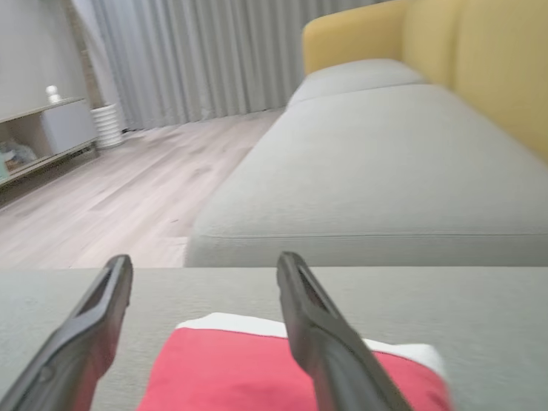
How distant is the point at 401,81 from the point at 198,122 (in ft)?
8.055

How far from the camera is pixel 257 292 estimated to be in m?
0.331

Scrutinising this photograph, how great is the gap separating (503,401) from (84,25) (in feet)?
12.987

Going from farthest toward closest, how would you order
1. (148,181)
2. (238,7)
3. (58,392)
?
(238,7) → (148,181) → (58,392)

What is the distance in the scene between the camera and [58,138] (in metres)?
2.444

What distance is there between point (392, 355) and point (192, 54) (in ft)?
12.198

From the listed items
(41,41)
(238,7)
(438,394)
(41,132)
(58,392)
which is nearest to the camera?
(58,392)

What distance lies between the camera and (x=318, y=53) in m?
2.664

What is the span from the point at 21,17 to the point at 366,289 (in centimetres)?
336.3

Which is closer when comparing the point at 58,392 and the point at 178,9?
the point at 58,392

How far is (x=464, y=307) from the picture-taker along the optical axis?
29.4cm

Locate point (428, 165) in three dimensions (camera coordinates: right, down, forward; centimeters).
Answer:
(23.5, -6.0, 63.1)

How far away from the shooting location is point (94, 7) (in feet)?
11.257

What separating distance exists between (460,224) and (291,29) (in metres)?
3.210

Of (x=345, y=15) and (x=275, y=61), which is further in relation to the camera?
(x=275, y=61)

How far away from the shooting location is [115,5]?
3.408 m

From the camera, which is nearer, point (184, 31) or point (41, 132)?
point (41, 132)

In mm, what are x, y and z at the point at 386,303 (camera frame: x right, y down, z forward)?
(87, 78, 304)

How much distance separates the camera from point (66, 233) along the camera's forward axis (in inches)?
58.50

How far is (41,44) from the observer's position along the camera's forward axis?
2.730 metres

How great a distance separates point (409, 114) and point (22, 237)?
1626mm

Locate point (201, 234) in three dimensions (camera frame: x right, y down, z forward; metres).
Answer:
(-0.115, 0.046, 0.576)

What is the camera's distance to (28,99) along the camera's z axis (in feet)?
8.449
